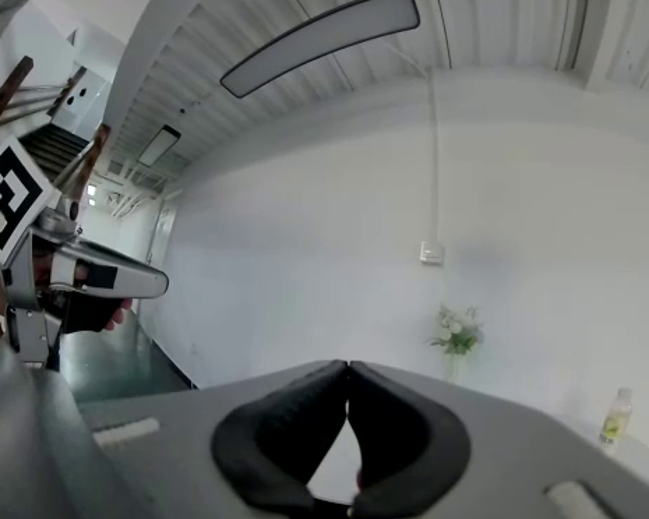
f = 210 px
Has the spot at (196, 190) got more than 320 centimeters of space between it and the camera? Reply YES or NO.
NO
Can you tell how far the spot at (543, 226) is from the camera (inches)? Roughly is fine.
I'd say 22 inches.
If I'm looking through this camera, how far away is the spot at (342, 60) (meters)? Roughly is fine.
The camera is 1.07 meters from the spot at (342, 60).
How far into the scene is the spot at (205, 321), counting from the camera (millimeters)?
Estimated at 1573 millimeters.
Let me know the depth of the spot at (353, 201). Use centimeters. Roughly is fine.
Around 106 centimeters.
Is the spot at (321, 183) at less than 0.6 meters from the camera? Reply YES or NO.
NO
